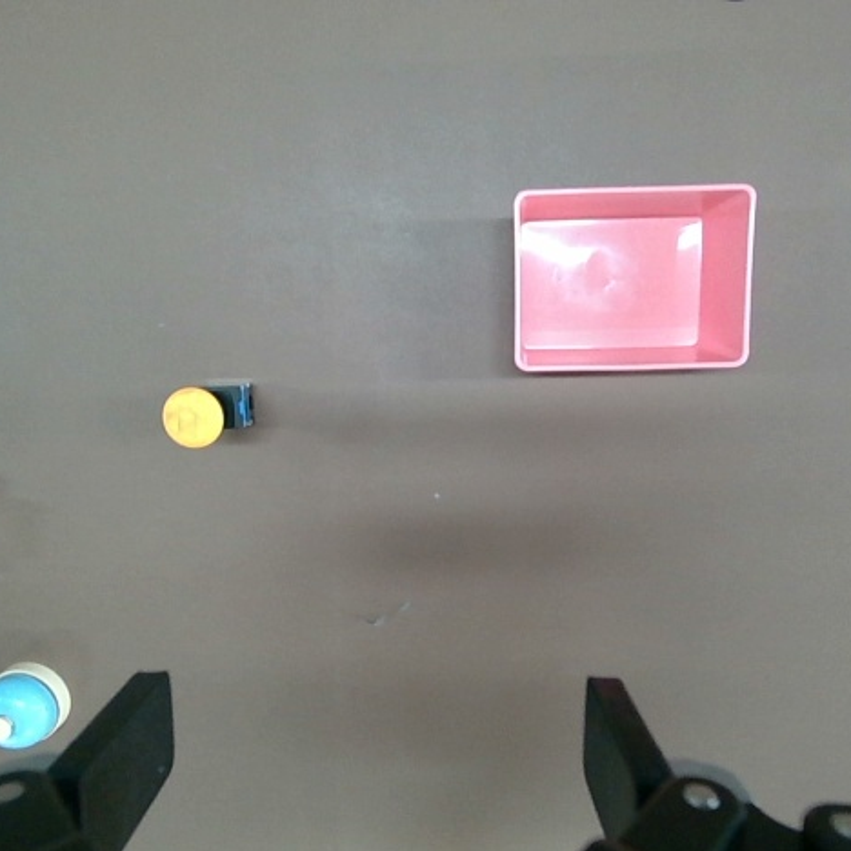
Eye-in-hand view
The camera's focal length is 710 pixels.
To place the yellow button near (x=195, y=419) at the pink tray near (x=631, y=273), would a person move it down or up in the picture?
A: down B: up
B
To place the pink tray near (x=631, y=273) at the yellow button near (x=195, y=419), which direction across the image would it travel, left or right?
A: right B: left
B
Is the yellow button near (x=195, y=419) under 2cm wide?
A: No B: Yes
A
